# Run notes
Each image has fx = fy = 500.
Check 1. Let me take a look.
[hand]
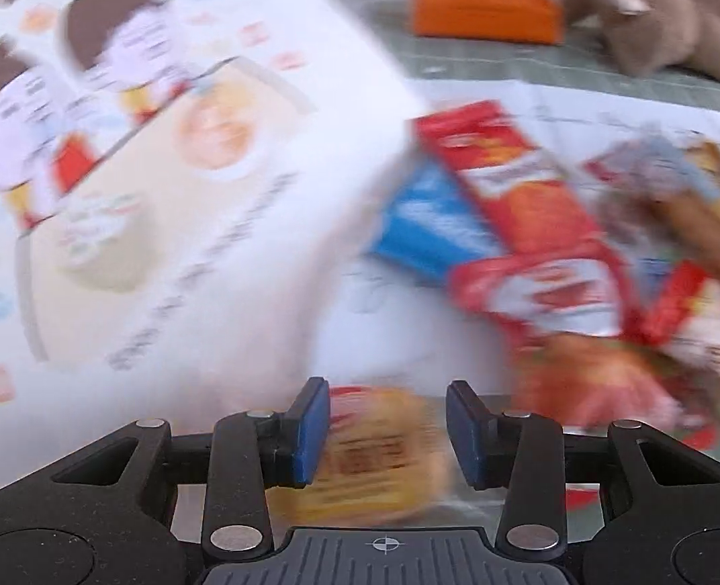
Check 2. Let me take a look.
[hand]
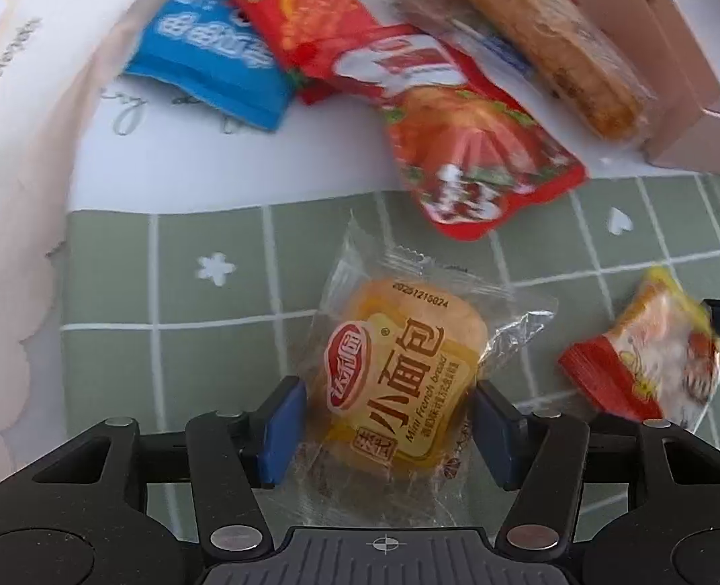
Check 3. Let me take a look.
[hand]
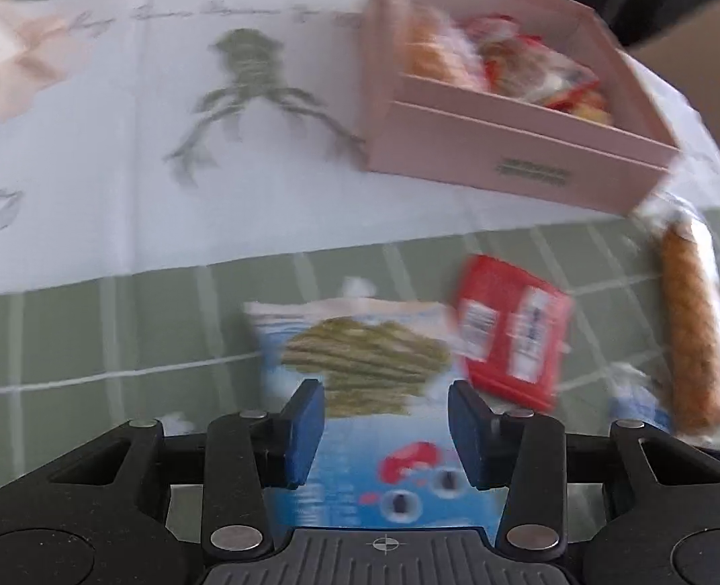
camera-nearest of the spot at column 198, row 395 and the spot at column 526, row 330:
spot at column 198, row 395
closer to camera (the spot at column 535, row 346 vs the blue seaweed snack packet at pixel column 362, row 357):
blue seaweed snack packet at pixel column 362, row 357
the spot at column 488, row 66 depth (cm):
33
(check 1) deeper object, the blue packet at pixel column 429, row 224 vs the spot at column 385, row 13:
spot at column 385, row 13
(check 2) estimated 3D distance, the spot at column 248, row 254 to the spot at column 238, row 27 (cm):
12
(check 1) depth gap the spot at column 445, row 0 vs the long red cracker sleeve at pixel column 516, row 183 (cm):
16
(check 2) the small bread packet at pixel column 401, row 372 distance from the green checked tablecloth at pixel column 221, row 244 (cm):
10
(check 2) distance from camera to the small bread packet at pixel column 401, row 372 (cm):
13
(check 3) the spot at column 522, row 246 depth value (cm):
28
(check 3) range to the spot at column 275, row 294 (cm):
23
